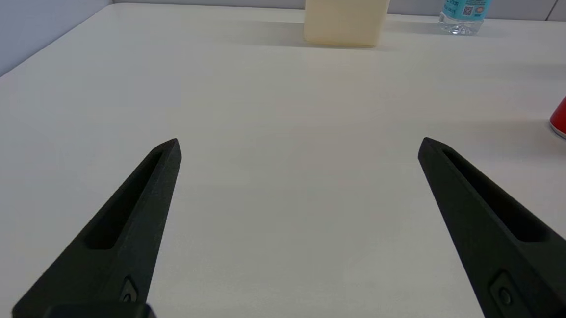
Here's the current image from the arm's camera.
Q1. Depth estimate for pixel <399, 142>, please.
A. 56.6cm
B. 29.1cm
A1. B

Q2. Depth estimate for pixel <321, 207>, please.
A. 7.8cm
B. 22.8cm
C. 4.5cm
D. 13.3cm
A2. B

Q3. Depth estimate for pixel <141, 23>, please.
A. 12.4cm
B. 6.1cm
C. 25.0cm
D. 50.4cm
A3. D

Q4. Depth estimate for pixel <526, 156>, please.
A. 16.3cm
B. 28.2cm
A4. B

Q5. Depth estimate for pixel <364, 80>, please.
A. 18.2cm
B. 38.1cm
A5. B

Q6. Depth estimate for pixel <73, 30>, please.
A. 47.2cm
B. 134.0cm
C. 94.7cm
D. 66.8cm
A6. A

